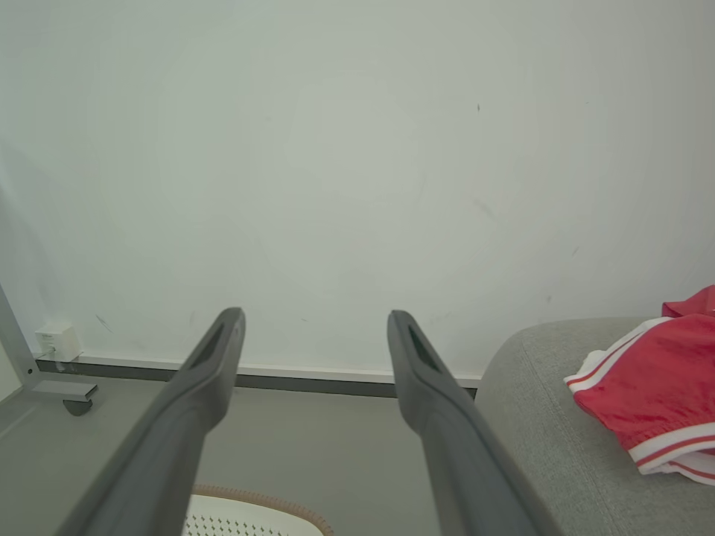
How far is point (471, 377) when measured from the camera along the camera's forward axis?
802 mm

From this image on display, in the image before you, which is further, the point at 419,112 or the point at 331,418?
the point at 331,418

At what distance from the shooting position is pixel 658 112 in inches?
23.48

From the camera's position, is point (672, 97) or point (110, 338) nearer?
point (672, 97)

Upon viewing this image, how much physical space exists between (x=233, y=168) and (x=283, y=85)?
0.574 feet

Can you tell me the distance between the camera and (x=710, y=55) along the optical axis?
0.562m

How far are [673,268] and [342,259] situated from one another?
0.586 m

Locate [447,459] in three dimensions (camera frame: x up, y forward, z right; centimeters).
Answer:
(-3.5, 6.6, 1.7)

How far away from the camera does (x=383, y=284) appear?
75.1 centimetres

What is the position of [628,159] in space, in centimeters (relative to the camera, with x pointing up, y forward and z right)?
(17.1, 62.4, 42.9)

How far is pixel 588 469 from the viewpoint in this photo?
294mm

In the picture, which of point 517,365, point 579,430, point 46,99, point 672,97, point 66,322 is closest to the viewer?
point 579,430

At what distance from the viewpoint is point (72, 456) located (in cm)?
68.2

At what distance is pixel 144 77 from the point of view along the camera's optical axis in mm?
655

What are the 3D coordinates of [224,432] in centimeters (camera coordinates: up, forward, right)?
(-35.9, 74.6, -29.0)

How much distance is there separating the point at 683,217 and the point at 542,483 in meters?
0.566

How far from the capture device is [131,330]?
0.872 meters

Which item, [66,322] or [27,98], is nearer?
[27,98]

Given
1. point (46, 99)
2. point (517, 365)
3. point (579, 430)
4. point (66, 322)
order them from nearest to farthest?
point (579, 430) → point (517, 365) → point (46, 99) → point (66, 322)

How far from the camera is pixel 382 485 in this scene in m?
0.631

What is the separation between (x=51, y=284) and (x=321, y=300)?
71.0cm

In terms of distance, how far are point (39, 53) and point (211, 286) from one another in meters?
0.557

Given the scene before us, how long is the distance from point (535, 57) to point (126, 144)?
2.425 ft
